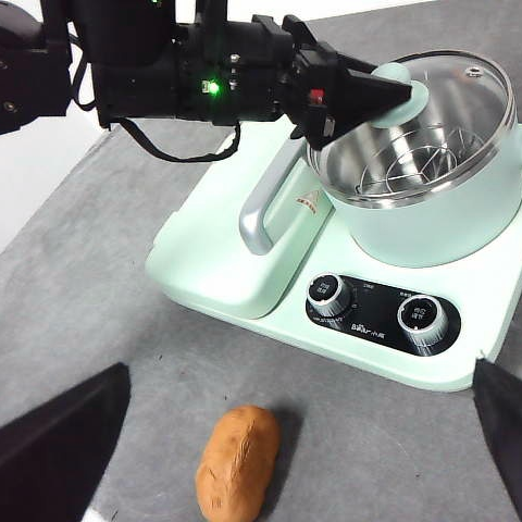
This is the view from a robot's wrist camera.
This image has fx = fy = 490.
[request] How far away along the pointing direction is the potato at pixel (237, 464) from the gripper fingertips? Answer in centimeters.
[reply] 19.1
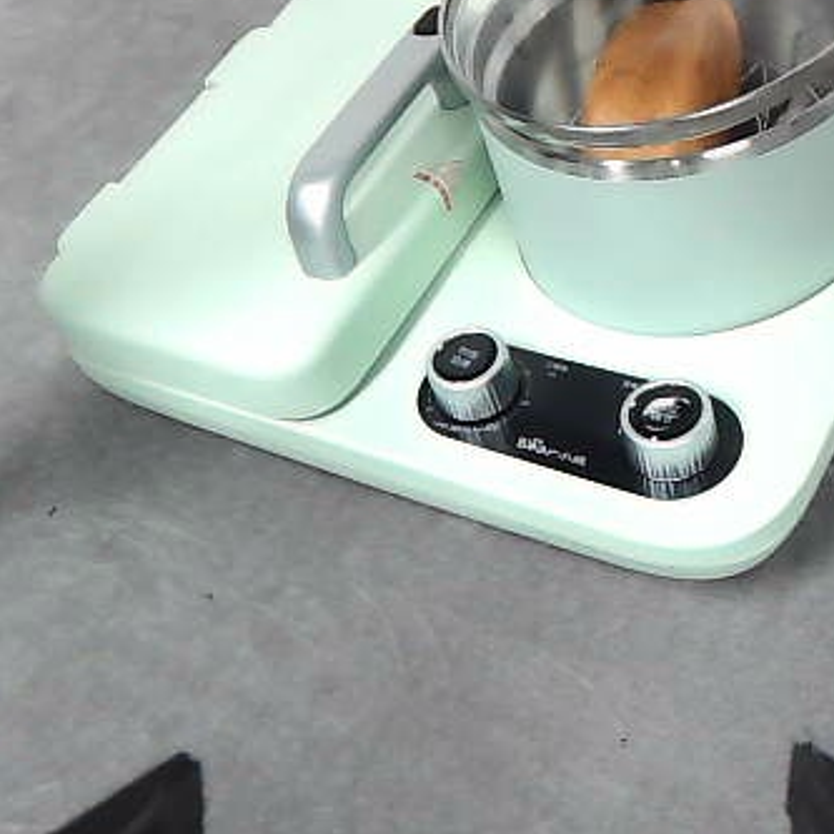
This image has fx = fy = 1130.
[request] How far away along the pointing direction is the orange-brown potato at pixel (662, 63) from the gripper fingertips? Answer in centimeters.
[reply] 33.6
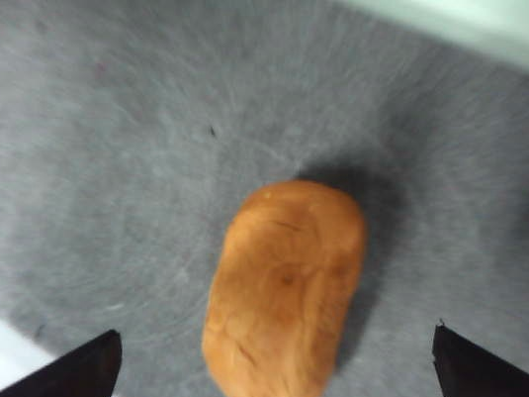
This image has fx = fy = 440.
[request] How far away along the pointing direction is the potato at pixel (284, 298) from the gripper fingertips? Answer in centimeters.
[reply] 2.4
